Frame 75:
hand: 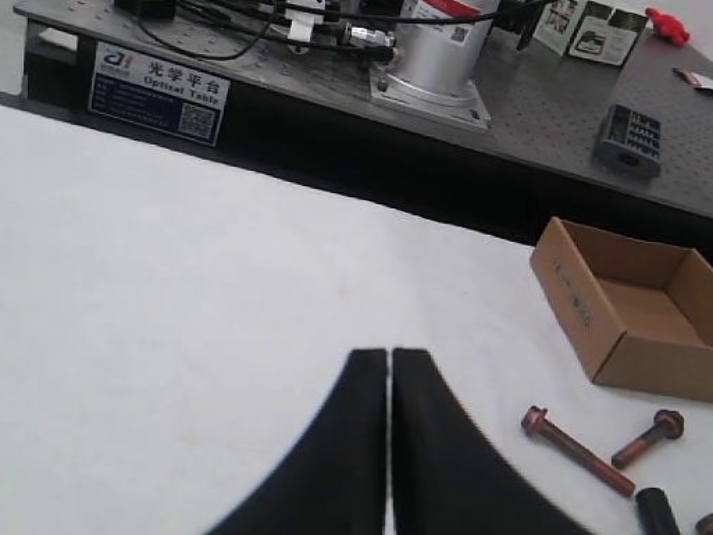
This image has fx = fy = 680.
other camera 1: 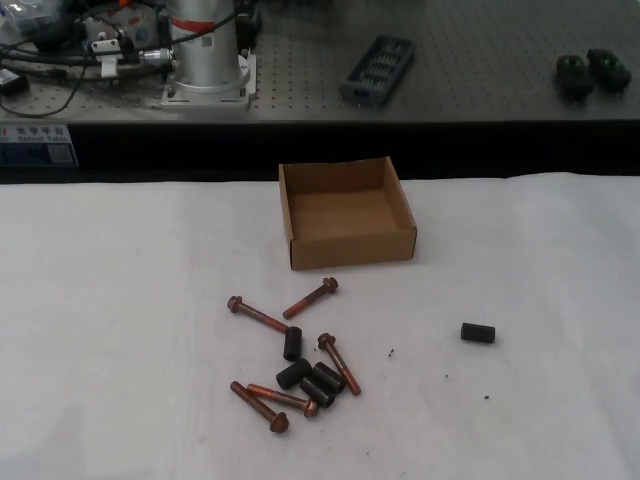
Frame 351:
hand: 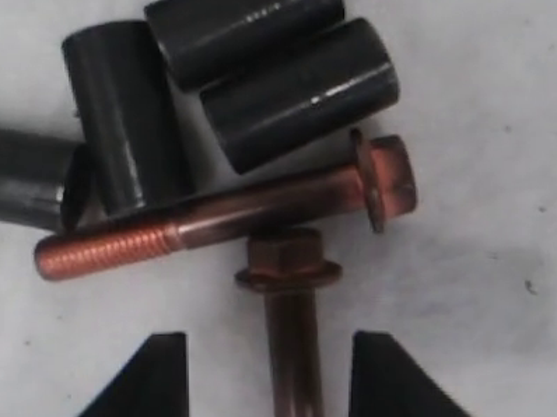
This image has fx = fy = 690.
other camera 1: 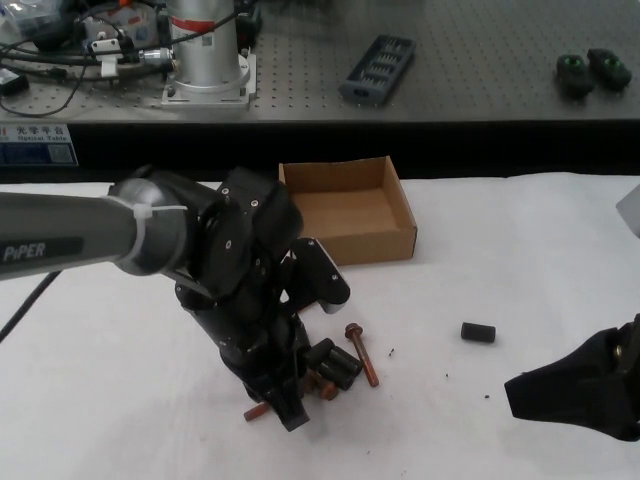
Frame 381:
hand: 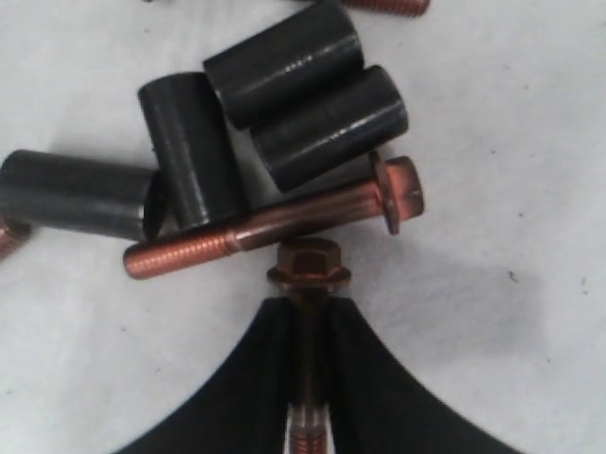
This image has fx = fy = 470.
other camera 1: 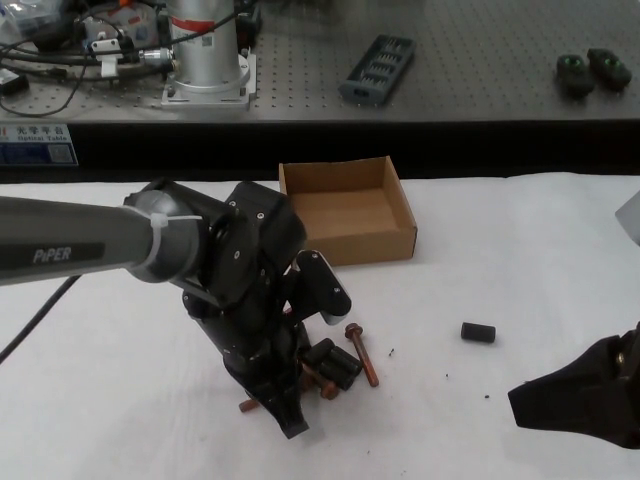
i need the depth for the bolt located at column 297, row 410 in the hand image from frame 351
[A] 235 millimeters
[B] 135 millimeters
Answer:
[B]
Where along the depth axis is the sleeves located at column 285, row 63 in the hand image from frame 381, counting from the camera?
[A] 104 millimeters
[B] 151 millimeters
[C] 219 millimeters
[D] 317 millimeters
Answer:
[A]
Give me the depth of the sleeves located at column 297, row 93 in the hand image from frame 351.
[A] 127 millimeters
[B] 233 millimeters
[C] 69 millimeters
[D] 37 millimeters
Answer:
[A]
